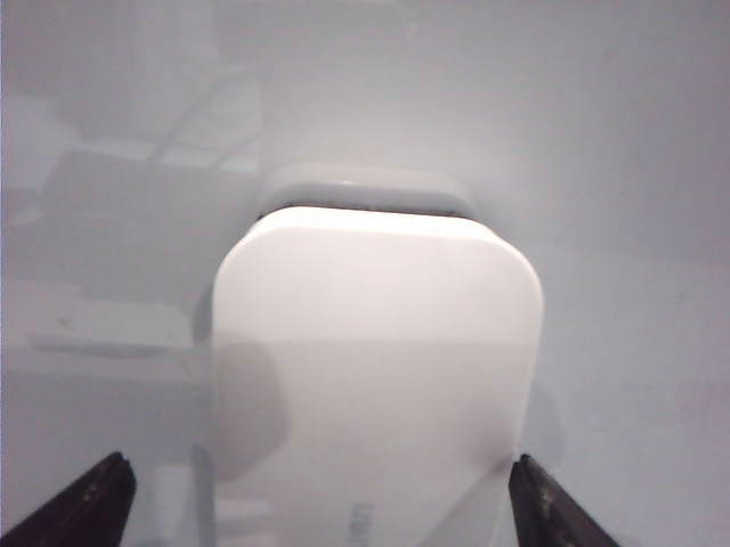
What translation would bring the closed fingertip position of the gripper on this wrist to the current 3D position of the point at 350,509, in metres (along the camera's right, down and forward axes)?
(0.004, 0.020, 0.029)

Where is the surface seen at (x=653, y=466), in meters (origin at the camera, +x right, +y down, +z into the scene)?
(0.082, 0.057, 0.151)

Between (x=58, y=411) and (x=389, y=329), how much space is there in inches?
3.17

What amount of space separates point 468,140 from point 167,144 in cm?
6.2

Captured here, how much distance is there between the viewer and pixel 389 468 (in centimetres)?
12.1

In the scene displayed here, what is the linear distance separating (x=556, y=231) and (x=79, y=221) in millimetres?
105

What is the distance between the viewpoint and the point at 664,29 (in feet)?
0.359

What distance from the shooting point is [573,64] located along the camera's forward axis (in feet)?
0.359

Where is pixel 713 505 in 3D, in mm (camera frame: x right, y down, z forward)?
(106, 72, 160)

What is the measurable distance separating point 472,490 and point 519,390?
29 millimetres

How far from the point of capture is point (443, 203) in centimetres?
11.7

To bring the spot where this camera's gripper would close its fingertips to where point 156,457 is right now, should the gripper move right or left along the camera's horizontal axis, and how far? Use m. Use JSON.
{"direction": "left", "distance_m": 0.044}

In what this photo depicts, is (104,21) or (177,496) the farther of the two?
(177,496)

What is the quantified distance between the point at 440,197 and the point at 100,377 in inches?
3.47

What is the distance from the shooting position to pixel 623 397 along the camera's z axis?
141 mm

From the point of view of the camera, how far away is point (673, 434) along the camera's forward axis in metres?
0.148

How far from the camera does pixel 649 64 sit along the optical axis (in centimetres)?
11.2

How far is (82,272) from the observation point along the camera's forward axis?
11.1 centimetres

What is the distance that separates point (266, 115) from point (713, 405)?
14.2cm

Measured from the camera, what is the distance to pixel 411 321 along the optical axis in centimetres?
10.9

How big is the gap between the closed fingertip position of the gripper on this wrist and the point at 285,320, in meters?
0.030

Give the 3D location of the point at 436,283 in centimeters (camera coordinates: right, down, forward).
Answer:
(1.3, 0.2, 10.7)
